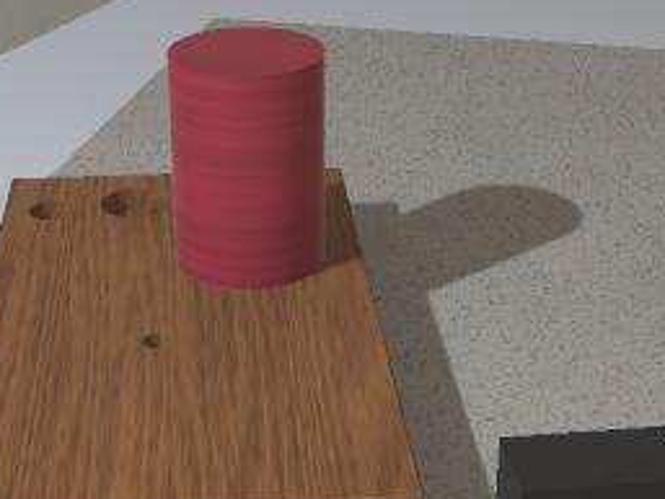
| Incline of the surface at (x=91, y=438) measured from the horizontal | 0° |
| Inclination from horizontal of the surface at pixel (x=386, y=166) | 0° |
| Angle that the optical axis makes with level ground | 26° |
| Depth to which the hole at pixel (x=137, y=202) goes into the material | 0.8cm |
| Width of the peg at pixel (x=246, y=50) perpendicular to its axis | 4.5cm |
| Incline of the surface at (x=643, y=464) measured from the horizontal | 0° |
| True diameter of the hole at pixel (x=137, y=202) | 2.4cm |
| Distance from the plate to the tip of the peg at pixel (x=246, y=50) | 6.5cm |
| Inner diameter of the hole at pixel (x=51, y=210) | 1.5cm |
